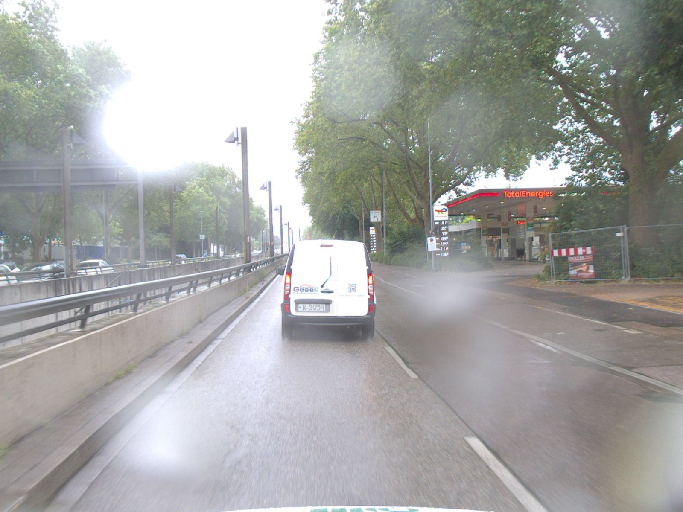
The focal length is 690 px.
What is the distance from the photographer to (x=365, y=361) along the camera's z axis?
10.3 m

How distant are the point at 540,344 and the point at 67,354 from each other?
8.87 m

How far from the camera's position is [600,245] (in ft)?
83.4

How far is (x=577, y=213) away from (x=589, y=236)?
1447 mm

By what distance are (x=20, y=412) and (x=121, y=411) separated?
134 centimetres

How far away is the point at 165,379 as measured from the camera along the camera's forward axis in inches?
317

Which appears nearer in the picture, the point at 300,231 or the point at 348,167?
the point at 300,231

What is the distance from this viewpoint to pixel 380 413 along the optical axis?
11.8 meters

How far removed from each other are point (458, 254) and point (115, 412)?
4540 centimetres

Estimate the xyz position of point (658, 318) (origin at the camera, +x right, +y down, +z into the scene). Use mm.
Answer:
(6847, 1298, 15023)

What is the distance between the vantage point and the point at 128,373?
26.2 feet

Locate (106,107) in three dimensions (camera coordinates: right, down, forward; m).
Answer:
(-15.79, -9.51, 45.98)

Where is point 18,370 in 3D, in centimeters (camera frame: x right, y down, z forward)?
(-232, 78, 490)

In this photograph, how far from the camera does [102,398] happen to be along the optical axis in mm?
6814

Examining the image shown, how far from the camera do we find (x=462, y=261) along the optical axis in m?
44.2

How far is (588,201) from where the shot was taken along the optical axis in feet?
90.9

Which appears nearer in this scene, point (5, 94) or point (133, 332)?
point (133, 332)

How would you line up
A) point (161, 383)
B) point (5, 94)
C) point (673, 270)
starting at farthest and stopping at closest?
point (5, 94)
point (673, 270)
point (161, 383)

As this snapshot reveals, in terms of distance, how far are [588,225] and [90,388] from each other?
960 inches

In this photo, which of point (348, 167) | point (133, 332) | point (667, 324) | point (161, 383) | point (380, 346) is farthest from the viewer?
point (348, 167)

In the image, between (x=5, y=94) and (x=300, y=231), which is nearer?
(x=300, y=231)

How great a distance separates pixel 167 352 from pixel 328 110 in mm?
36742

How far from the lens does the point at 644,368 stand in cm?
977
